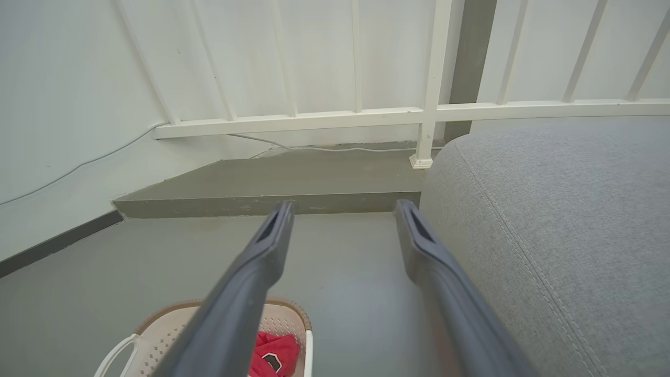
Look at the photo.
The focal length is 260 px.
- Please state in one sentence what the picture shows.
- The picture shows a two-fingered gripper above a grey floor, with a basket holding a red item below it, a grey upholstered piece of furniture to the right and a white railing in the background.
- From where this photo was taken, how far away is point [443, 114]?
- Its depth is about 73.8 centimeters.
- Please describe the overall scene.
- The scene is an indoor area with a grey floor, white walls and a raised grey ledge beneath a white railing. A light-coloured basket containing something red stands at the lower left, and a grey upholstered piece of furniture occupies the right side. Two dark gripper fingers extend into the view from the bottom, and a thin white cable runs along the wall and ledge.
- What distance is the basket @ [293, 319] from the camera at?
- 41.2 centimeters from the camera.
- distance the basket @ [293, 319] and point [443, 114]
- approx 65.5 centimeters
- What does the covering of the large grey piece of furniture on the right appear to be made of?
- It appears to be made of woven fabric.
